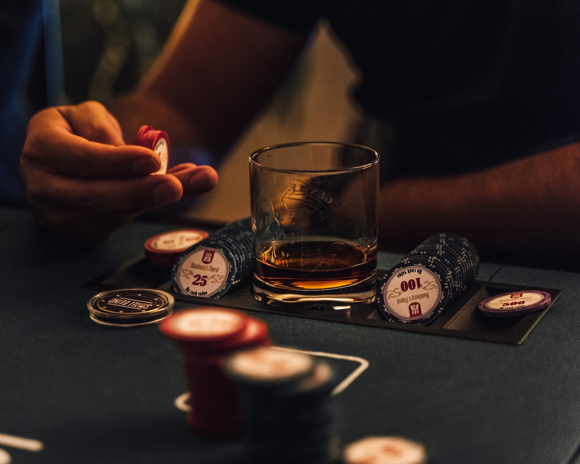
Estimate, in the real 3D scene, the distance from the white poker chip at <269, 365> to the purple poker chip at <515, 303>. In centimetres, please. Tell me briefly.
approx 22.3 cm
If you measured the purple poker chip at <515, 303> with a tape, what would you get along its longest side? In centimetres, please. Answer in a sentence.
It's 4.3 cm long.
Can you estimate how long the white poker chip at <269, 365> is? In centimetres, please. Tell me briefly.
Roughly 3.6 cm.
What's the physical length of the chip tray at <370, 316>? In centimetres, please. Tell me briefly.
About 26.7 cm, I think.
